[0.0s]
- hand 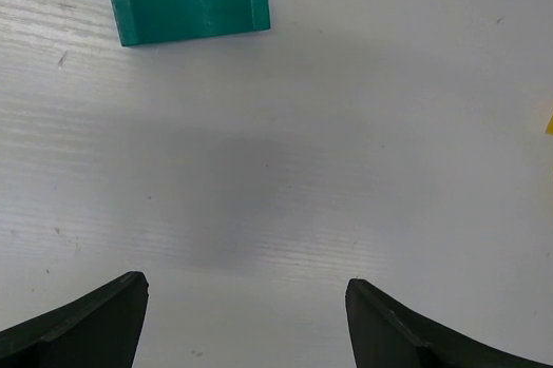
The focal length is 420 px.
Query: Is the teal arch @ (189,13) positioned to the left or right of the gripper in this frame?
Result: left
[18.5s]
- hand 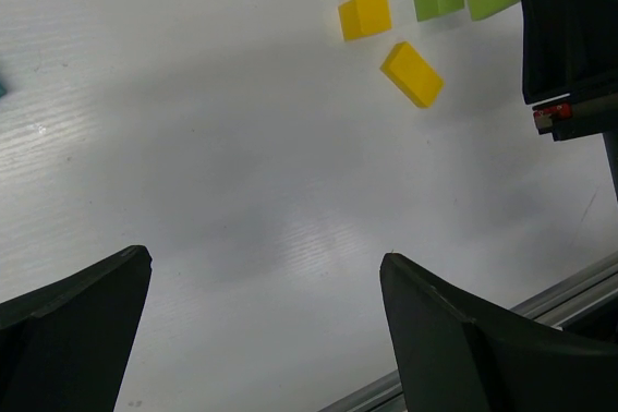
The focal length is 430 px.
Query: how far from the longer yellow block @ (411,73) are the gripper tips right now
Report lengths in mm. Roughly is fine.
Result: 242
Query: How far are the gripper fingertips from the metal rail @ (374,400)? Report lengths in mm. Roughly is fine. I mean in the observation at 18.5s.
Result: 304
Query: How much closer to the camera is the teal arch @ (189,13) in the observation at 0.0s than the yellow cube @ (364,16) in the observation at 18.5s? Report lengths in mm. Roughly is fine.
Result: 88
